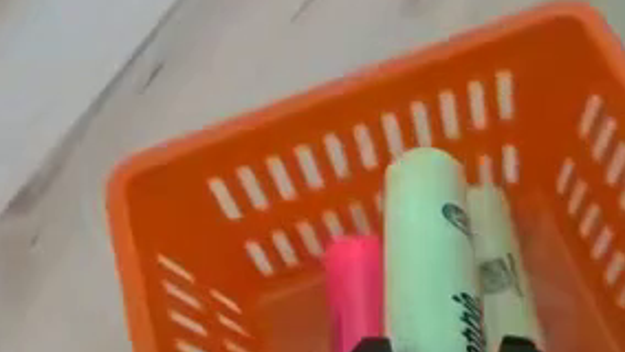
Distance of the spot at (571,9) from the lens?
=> 152 mm
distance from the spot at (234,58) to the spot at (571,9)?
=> 124 mm
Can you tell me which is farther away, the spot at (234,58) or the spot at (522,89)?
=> the spot at (234,58)
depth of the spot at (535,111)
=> 168 mm
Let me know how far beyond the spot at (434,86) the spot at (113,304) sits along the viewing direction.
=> 49 mm
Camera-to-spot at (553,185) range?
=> 179 mm
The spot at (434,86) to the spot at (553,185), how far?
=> 45 mm
